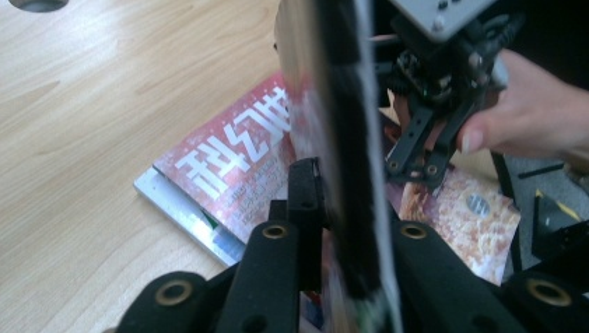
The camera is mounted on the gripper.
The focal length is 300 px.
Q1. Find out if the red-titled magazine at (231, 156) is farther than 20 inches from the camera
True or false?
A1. False

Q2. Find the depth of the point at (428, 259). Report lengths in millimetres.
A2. 63 millimetres

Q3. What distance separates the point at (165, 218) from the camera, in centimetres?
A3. 22.9 centimetres

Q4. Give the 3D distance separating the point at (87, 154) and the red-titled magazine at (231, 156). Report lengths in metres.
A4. 0.116 metres

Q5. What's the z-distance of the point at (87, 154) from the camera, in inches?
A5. 9.4 inches

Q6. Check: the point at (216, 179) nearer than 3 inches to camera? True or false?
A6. False

